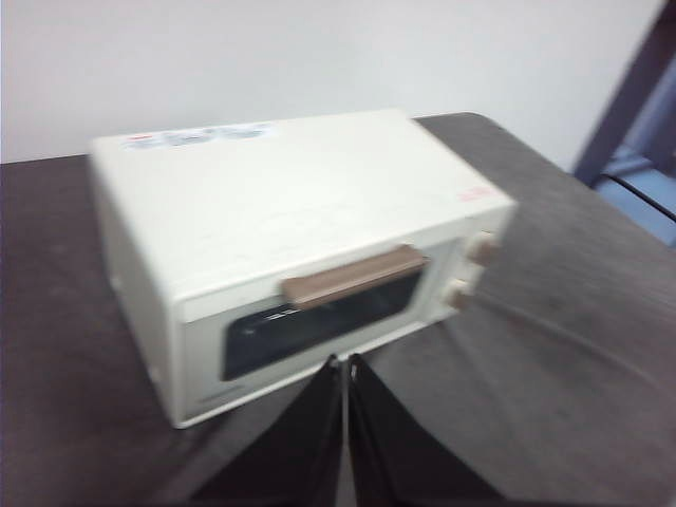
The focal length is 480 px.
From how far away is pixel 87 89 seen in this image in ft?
2.182

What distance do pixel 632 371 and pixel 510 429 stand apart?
23.3 cm

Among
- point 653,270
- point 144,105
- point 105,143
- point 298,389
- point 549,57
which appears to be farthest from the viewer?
point 549,57

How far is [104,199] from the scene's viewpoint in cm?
41.4

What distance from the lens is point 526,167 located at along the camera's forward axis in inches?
40.35

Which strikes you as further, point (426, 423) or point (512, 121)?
point (512, 121)

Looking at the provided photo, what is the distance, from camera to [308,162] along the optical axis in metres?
0.460

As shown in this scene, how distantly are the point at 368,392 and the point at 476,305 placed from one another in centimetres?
60.7

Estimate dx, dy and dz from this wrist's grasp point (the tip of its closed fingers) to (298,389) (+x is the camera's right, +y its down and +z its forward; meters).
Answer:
(-0.052, 0.116, 0.393)

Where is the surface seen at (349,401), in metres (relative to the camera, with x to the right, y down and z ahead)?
(0.001, 0.032, 0.104)

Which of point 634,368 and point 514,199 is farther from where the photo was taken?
point 514,199

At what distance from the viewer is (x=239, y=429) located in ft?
1.540

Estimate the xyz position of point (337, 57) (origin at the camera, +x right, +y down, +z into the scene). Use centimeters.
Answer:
(-1.5, -34.7, 84.8)

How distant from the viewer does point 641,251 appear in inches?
34.51

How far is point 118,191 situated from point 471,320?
0.466 meters

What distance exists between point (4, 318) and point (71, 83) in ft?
1.092

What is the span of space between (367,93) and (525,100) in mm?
558

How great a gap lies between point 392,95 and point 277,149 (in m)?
0.596

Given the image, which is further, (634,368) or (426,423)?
(634,368)

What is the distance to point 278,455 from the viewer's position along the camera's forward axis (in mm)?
76

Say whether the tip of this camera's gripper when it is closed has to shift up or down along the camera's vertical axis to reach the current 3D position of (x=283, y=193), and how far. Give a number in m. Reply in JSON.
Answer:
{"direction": "up", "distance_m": 0.082}

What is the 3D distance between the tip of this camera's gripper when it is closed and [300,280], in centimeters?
24.2

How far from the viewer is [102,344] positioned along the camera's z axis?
1.653 feet

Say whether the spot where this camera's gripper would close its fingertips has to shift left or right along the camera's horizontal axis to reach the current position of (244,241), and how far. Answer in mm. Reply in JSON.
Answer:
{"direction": "left", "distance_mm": 78}

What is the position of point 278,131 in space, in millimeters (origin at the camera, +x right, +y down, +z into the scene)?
(-69, -125, 488)

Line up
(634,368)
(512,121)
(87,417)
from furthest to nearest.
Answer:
(512,121) > (634,368) > (87,417)

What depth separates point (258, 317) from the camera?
0.380m
